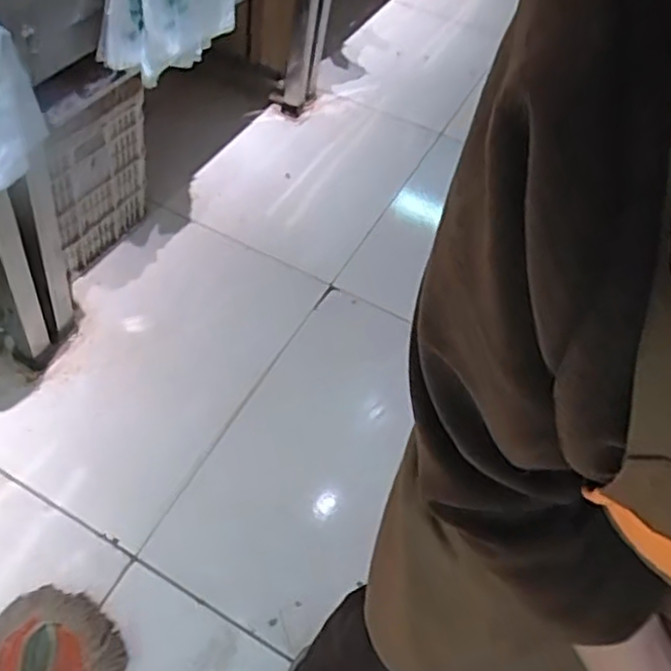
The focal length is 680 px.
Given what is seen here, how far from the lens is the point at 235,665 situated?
1166mm

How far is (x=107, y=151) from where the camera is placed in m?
1.528

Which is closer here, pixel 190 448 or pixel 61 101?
pixel 61 101

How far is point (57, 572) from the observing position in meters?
1.189

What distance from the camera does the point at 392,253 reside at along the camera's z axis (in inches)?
77.82

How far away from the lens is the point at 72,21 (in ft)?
3.372

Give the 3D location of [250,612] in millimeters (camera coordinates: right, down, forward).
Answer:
(-159, 501, 1232)

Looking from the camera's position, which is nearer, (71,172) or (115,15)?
(115,15)

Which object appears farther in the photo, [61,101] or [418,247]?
[418,247]

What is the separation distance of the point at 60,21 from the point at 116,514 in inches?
35.14

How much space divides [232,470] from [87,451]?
0.314 m

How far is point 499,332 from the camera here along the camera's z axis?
242 millimetres

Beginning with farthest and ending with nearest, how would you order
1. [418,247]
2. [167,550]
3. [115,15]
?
[418,247]
[167,550]
[115,15]

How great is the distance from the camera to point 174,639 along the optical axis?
1165mm

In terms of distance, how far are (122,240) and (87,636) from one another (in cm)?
99.0

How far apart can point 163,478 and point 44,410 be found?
11.80 inches

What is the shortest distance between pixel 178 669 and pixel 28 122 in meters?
0.907

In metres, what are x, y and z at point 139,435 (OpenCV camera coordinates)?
(-0.435, 0.219, 1.450)

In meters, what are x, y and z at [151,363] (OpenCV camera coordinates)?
(-0.446, 0.067, 1.582)

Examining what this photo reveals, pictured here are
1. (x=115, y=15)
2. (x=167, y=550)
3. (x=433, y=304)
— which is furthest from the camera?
(x=167, y=550)

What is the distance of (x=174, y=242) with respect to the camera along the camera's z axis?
5.950ft

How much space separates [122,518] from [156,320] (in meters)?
0.517

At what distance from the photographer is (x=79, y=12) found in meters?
1.030
